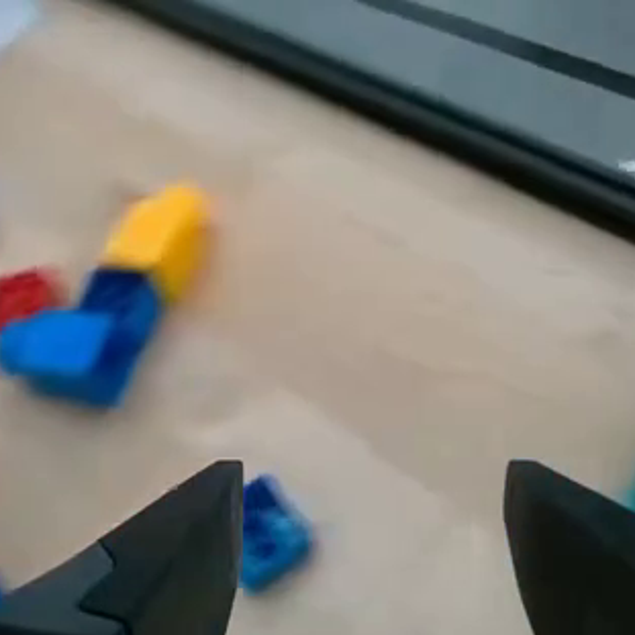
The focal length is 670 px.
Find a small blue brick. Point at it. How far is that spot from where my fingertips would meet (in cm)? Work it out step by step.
Where the fingertips would meet: pixel (376, 483), depth ≈ 10.9 cm
Small blue brick: pixel (272, 529), depth ≈ 25.1 cm
Ahead = object depth − fingertip depth = 25.1 − 10.9 = 14.2 cm
Right of the fingertips ≈ -2.5 cm
Down from the fingertips ≈ 4.2 cm
Distance = √(ahead² + right² + down²) = √(14.2² + (-2.5)² + 4.2²) = 15.0 cm
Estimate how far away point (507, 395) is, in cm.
28.7
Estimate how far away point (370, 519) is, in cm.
26.9
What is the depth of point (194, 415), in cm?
30.4
